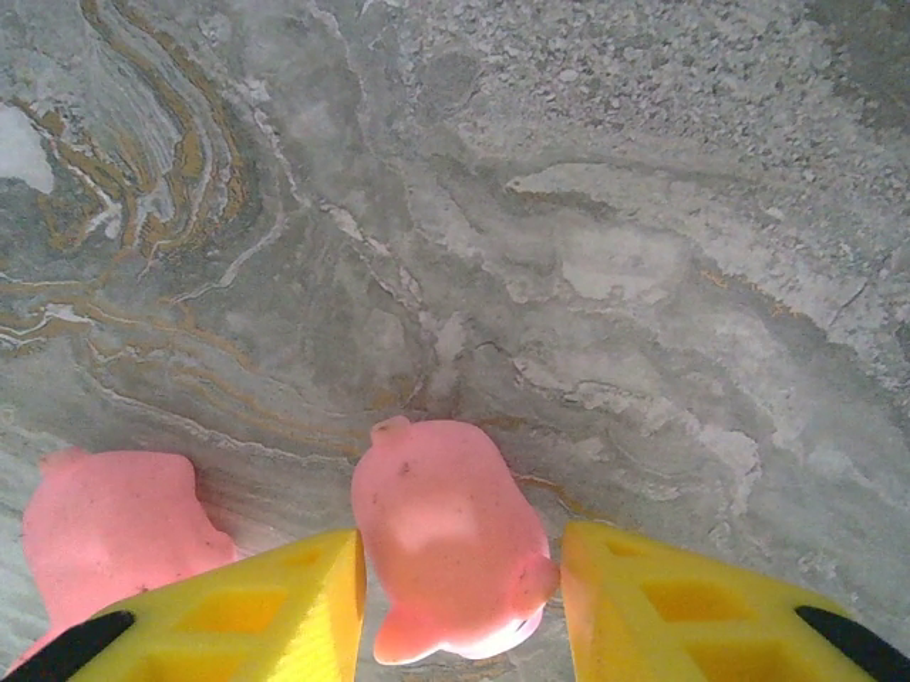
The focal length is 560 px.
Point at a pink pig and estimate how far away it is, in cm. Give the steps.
Position in the image: (444, 537)
Endpoints: (368, 548), (541, 522)
Size in pixels = sqrt((541 - 368)^2 + (548 - 522)^2) = 175 px
True size: about 2.9 cm
Distance from the camera = focal length * true size / size in pixels = 560 * 2.9 / 175 = 9.3 cm
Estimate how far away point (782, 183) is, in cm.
10.7
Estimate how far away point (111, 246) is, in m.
0.119
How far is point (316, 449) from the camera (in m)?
0.118
